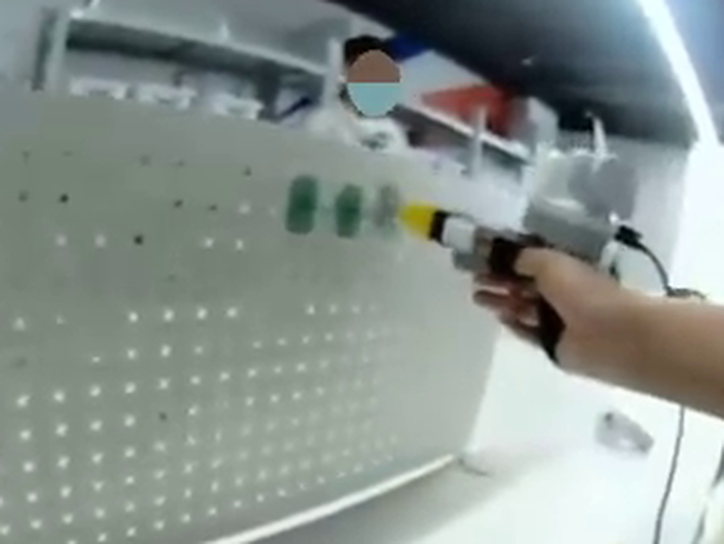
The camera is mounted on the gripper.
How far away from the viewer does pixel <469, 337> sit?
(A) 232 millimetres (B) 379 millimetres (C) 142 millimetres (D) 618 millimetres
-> (D) 618 millimetres
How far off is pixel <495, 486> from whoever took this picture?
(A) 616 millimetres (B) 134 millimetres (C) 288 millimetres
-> (A) 616 millimetres
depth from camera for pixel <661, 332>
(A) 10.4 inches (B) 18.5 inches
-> (A) 10.4 inches
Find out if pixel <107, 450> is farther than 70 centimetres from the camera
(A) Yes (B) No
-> (B) No
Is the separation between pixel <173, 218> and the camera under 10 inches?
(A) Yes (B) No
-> (B) No
